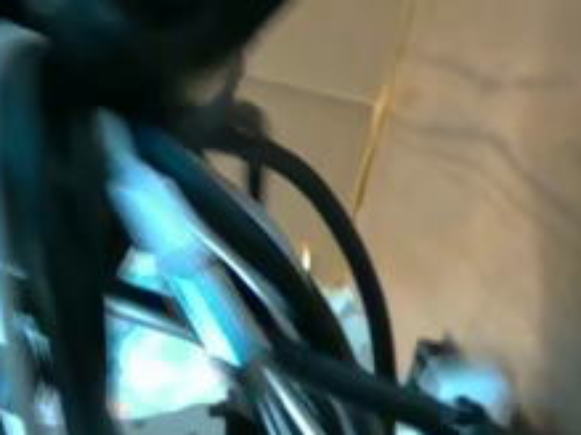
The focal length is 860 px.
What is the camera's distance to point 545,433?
18.42 inches

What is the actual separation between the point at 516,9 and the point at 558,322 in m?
0.262

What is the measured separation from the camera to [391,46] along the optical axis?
3.128ft

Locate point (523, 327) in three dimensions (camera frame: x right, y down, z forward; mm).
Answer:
(141, 66, 517)

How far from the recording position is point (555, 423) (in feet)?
1.498

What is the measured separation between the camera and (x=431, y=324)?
2.218 ft

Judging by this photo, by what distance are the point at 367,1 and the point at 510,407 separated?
0.553m

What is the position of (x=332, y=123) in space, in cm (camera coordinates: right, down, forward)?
(4.8, -10.6, 96.7)

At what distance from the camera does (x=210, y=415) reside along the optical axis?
43.6 cm

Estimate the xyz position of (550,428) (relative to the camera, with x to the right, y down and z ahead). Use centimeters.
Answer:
(14.0, 11.3, 46.2)

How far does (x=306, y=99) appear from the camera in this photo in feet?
3.141

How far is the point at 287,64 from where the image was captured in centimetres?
94.6

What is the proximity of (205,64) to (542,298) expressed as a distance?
38.8 centimetres

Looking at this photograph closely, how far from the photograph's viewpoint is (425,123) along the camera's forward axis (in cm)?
79.9

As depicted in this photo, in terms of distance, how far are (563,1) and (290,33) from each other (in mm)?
429

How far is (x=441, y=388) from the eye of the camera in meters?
0.574
